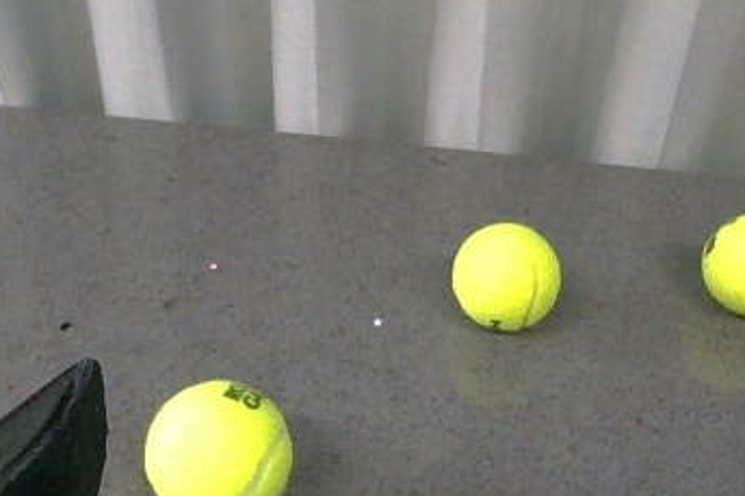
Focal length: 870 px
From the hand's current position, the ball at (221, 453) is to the left.
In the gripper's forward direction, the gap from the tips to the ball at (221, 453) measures 19.6 cm.
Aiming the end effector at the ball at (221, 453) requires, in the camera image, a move down.
